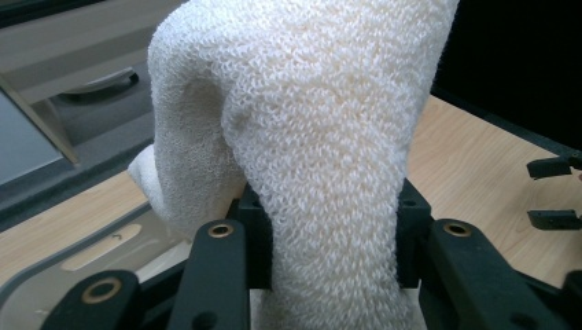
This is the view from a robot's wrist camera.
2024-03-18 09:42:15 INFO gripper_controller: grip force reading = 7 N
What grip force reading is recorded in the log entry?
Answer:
7 N
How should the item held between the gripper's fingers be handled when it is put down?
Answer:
Lower it gently, then open the fingers
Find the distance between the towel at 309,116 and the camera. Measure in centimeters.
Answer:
6.7
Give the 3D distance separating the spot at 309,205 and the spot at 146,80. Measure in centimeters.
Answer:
201.7
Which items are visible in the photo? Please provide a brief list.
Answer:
White cloth, black gripper fingers, pale plastic container, wooden surface
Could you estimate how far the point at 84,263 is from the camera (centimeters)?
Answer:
32.8
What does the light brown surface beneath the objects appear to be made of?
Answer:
Wood or wood-effect laminate
